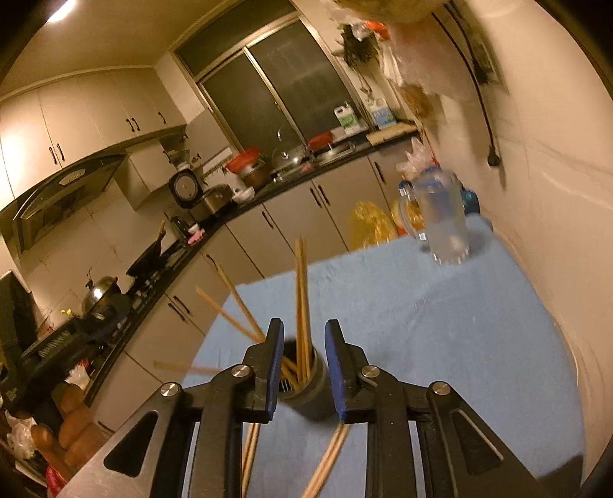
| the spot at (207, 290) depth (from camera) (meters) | 1.32 |
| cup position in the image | (306, 395) |
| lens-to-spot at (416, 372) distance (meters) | 0.25 |
